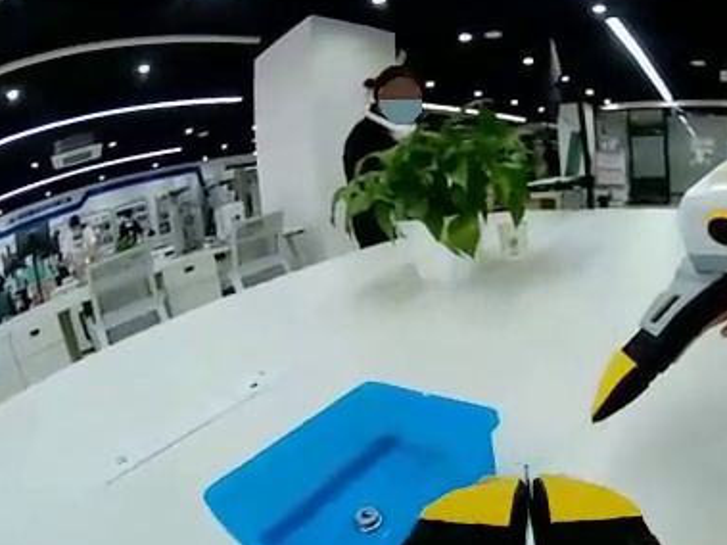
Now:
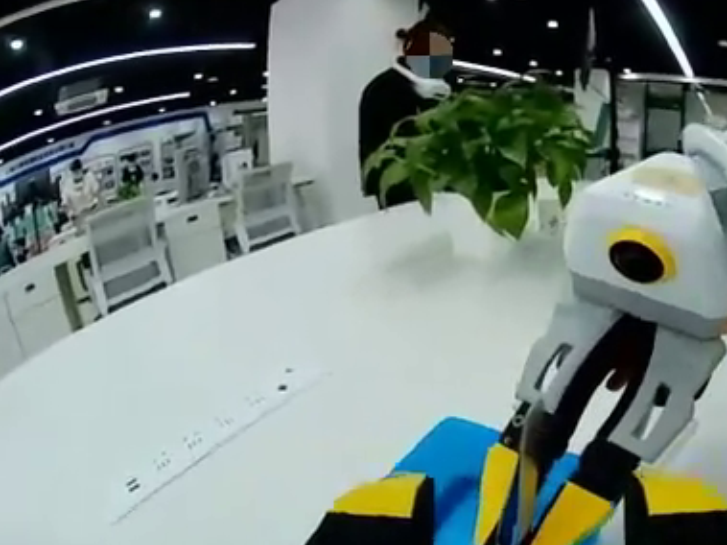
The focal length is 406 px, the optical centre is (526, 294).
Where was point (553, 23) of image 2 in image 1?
[528, 60]
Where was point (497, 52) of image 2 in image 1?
[478, 94]
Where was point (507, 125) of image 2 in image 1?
[453, 153]
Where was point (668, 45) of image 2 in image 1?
[643, 71]
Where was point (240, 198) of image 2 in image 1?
[235, 249]
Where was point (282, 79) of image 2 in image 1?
[268, 130]
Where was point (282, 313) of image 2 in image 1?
[263, 333]
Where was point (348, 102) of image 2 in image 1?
[333, 152]
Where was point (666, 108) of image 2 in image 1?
[649, 135]
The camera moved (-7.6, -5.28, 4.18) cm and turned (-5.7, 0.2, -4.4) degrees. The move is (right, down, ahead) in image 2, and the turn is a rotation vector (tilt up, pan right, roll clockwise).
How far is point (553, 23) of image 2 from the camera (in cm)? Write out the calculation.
Same point in image 1: (528, 60)
Lens distortion: too large to triangulate
Depth ≈ 422.7 cm
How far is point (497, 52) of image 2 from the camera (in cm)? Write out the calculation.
Same point in image 1: (478, 94)
Lens distortion: too large to triangulate
Depth ≈ 480.7 cm
